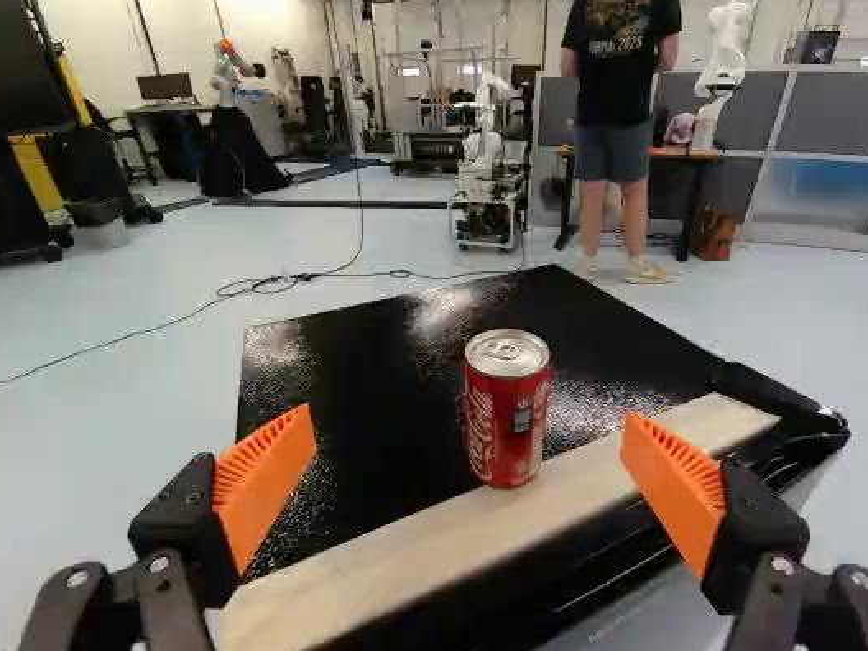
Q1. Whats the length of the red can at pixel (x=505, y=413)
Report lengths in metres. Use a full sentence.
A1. The span of the red can at pixel (x=505, y=413) along its longest direction is 0.111 metres.

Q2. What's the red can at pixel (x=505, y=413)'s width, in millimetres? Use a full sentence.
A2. The red can at pixel (x=505, y=413) has a width of 55 millimetres.

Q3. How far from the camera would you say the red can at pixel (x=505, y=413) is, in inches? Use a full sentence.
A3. The red can at pixel (x=505, y=413) is at a depth of 9.6 inches.

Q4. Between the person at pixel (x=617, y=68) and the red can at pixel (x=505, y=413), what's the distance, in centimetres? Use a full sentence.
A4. Going straight from the person at pixel (x=617, y=68) to the red can at pixel (x=505, y=413) covers 239.3 centimetres.

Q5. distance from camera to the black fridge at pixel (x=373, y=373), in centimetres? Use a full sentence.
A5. The black fridge at pixel (x=373, y=373) sits 40.4 centimetres from the camera.

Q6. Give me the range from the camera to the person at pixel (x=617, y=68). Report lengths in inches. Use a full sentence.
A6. The range from the camera to the person at pixel (x=617, y=68) is 79.7 inches.

